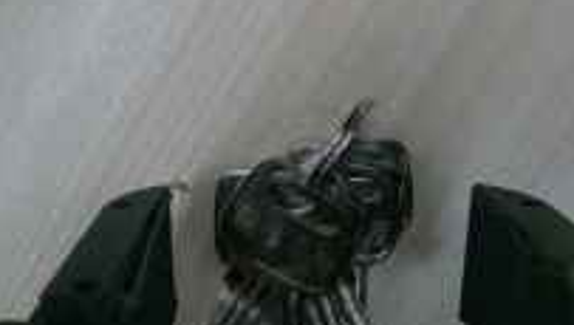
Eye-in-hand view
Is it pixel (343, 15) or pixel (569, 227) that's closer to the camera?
Pixel (569, 227).
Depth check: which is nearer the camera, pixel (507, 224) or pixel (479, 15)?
Pixel (507, 224).
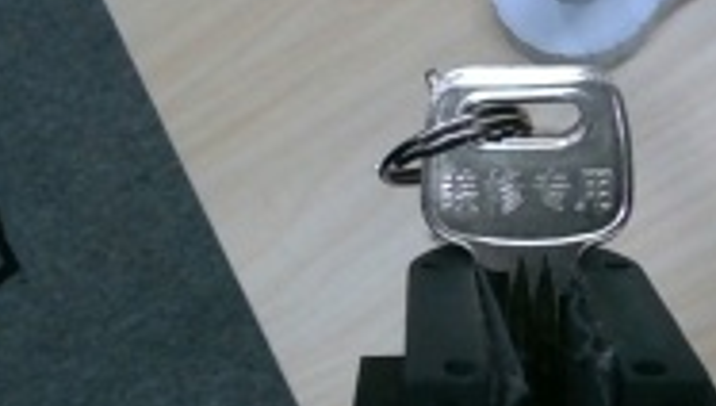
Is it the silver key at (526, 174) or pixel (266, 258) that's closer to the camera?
The silver key at (526, 174).
